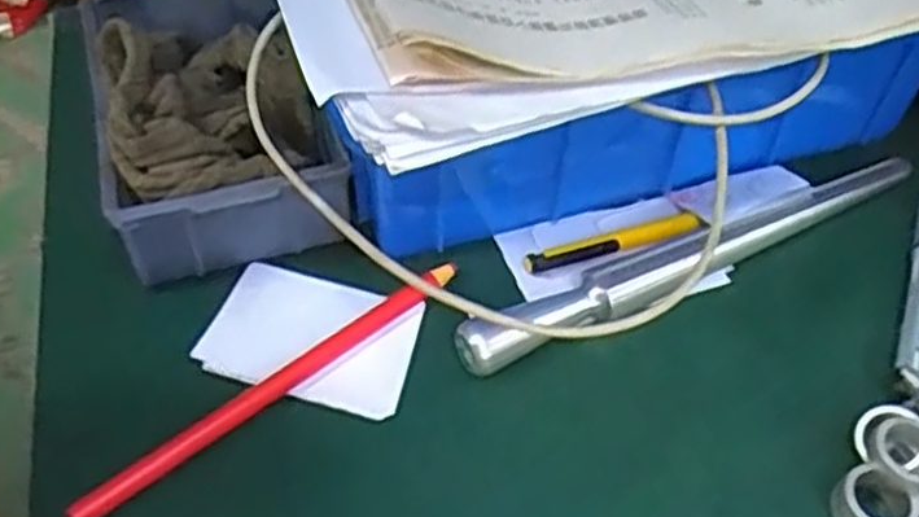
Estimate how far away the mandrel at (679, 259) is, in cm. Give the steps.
Edge pixels: (460, 355), (910, 172)
Physical size ≈ 20.8 cm
Apparent size = √((910 − 460)² + (355 − 172)²) = 486 px
Focal length ≈ 930 px
Depth = focal length × physical size / apparent size = 930 × 20.8 / 486 = 39.8 cm
